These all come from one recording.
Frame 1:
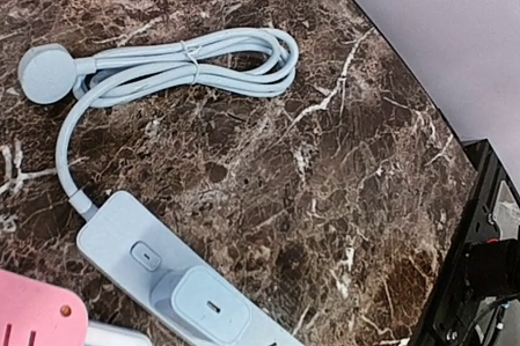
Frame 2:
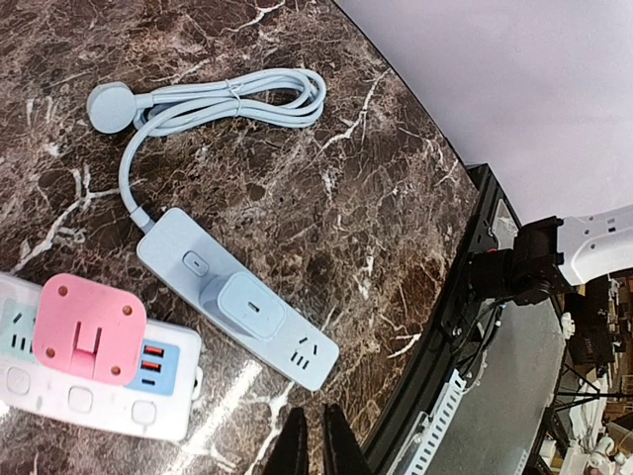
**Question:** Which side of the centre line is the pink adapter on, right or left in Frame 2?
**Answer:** left

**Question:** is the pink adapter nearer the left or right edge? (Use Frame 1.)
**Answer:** left

